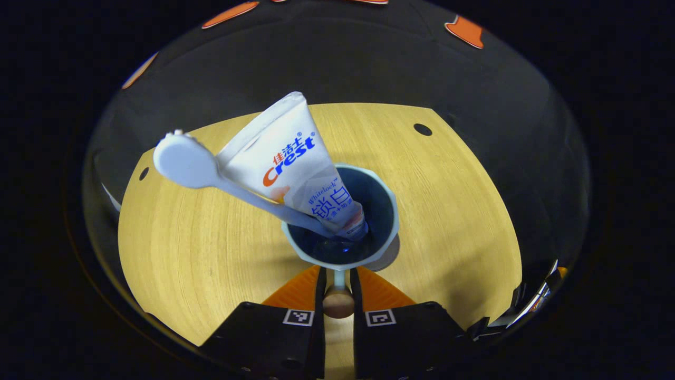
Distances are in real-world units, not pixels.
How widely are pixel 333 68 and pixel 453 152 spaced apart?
1.156 ft

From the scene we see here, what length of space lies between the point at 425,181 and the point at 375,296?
256 mm

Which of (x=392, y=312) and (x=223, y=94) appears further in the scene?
(x=223, y=94)

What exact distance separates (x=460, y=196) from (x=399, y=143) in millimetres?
176

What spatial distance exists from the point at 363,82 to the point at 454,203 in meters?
0.37

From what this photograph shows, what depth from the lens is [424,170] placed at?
29.0cm

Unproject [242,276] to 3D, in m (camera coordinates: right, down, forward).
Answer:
(-0.133, 0.134, 0.185)

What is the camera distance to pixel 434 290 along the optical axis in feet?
0.61

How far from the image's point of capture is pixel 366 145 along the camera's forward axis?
311 millimetres

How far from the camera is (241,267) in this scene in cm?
19.1

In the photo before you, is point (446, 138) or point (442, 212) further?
point (446, 138)

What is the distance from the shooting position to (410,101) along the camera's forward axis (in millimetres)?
393

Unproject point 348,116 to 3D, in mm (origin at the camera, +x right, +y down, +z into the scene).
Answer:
(27, -205, 357)

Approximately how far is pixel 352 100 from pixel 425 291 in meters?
0.49

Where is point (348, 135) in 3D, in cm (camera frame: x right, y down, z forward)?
(2.5, -13.4, 32.3)

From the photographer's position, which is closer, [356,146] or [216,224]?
[216,224]

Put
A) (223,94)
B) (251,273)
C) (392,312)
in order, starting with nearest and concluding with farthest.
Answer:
(392,312), (251,273), (223,94)

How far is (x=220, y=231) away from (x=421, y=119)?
1.752 ft

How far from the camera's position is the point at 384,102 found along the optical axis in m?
0.39

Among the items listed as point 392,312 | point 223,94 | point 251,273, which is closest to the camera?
point 392,312

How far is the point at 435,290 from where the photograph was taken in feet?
0.61

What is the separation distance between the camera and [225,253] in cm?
19.7

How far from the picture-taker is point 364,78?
310mm
